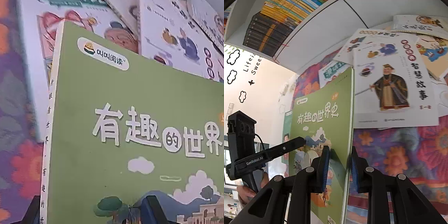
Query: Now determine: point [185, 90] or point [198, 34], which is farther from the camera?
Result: Point [198, 34].
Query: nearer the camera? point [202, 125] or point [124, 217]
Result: Point [124, 217].
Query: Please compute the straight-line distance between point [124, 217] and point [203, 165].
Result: 6.8 centimetres.
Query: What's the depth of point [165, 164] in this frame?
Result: 13.5 centimetres.
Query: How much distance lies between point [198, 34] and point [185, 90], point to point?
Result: 25.5 centimetres.
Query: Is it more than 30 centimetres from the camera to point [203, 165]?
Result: No.
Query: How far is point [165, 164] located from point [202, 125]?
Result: 4.5 centimetres.
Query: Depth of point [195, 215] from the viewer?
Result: 13.6 centimetres.
